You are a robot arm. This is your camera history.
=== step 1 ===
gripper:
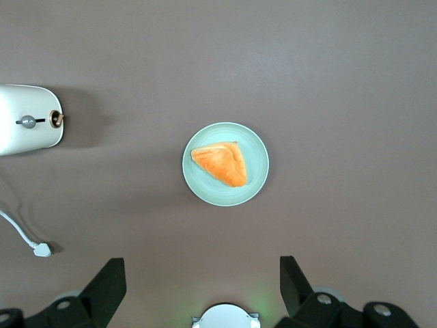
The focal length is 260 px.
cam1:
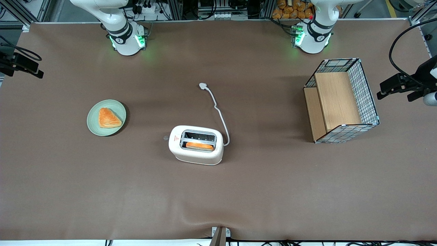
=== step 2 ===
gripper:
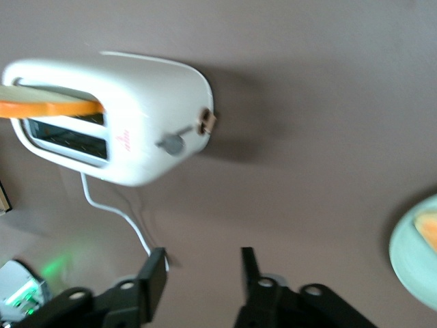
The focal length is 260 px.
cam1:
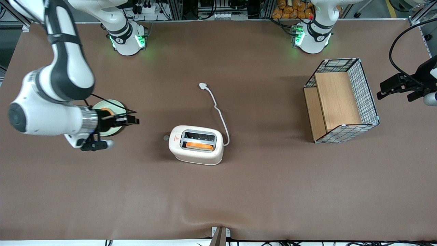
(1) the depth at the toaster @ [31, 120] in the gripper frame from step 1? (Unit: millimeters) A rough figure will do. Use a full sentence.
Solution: Seen from the camera, the toaster @ [31, 120] in the gripper frame from step 1 lies at a depth of 478 mm.
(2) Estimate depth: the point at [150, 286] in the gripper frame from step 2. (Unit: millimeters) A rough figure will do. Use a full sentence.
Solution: Relative to the camera, the point at [150, 286] in the gripper frame from step 2 sits at a depth of 118 mm.
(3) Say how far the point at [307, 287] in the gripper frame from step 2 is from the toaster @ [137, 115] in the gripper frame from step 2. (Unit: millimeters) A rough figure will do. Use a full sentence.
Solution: The direct distance between the point at [307, 287] in the gripper frame from step 2 and the toaster @ [137, 115] in the gripper frame from step 2 works out to 222 mm.
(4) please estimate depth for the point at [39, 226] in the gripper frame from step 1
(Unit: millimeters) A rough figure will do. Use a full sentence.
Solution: The range from the camera to the point at [39, 226] in the gripper frame from step 1 is 675 mm.
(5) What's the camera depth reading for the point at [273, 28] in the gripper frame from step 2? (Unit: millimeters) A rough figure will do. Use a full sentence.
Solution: The point at [273, 28] in the gripper frame from step 2 has a depth from the camera of 332 mm.
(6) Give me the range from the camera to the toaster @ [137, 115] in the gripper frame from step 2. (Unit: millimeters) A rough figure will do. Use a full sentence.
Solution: The toaster @ [137, 115] in the gripper frame from step 2 appears at a camera distance of 264 mm.
